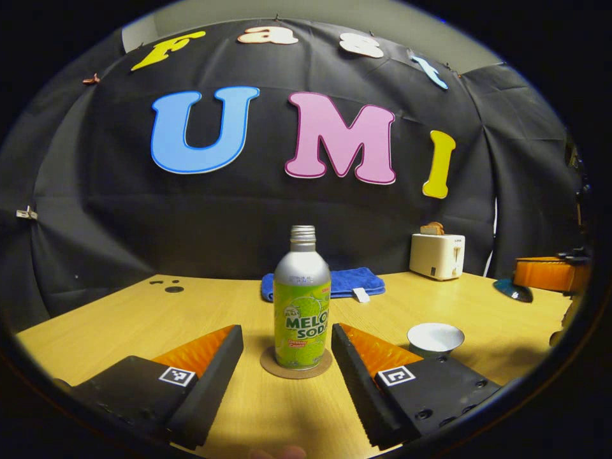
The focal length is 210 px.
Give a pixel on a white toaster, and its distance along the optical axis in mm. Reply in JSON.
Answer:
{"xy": [437, 255], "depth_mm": 491}

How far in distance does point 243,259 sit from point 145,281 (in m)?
0.274

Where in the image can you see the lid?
(511, 291)

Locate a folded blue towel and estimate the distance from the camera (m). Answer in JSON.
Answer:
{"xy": [354, 282], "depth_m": 0.444}

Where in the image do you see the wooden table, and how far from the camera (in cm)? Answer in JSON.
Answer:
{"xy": [135, 319], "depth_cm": 21.0}

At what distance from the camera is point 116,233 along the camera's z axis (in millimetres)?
350

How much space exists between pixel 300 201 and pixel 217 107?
0.330 metres

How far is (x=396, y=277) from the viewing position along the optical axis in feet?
1.765

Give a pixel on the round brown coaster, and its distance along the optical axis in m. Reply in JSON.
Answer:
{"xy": [296, 373], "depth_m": 0.159}

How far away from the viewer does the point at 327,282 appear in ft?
0.570

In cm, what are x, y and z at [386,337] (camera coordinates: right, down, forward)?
(11.9, 17.2, 23.7)

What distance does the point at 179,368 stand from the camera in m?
0.060

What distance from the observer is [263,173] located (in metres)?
0.416

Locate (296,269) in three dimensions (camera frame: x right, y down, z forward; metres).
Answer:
(-0.007, 0.038, 0.168)

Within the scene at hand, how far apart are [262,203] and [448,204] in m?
0.626

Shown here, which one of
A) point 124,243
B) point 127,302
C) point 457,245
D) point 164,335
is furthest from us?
point 457,245

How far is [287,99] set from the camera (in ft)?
1.303

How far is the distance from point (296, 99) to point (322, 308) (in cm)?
49.4

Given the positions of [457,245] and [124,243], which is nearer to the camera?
[124,243]

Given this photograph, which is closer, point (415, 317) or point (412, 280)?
point (415, 317)

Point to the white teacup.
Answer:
[436,338]

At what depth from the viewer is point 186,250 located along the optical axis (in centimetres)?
41.3

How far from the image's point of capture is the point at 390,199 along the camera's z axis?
523 mm
